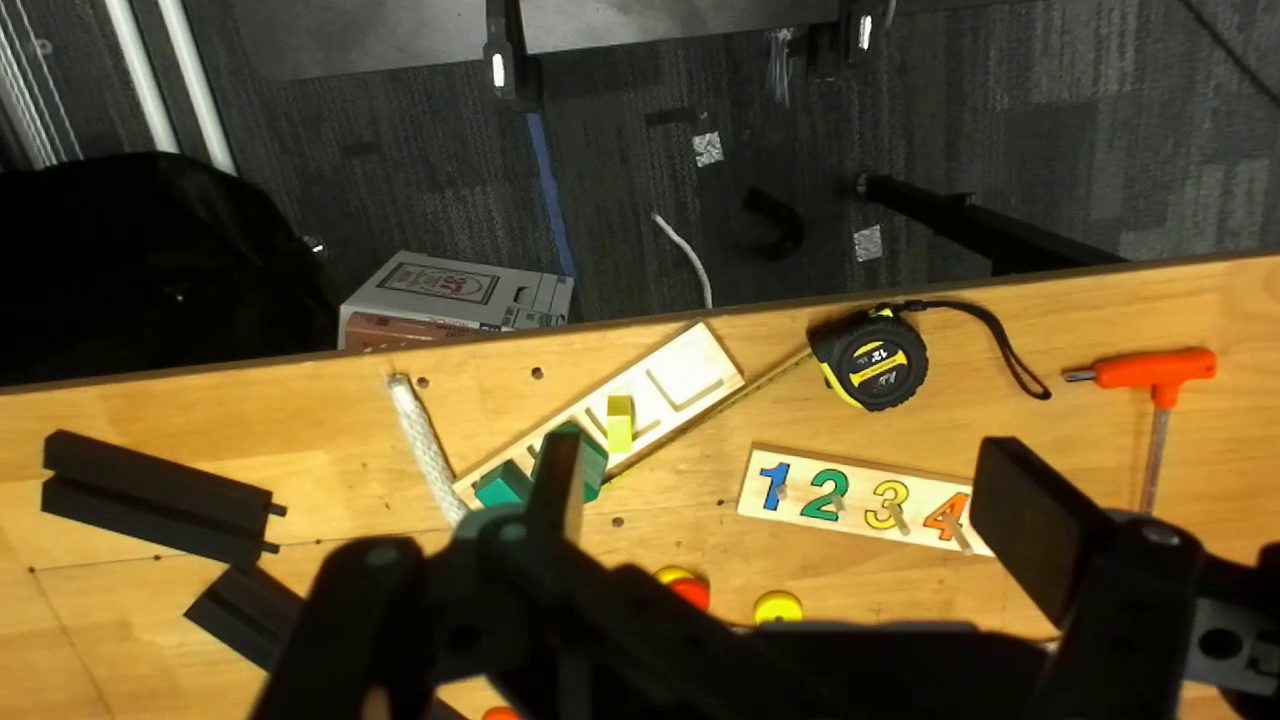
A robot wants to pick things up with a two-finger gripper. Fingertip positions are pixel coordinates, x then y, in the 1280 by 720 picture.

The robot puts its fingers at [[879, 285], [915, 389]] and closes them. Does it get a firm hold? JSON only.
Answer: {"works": true}

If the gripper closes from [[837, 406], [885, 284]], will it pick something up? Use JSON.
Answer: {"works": true}

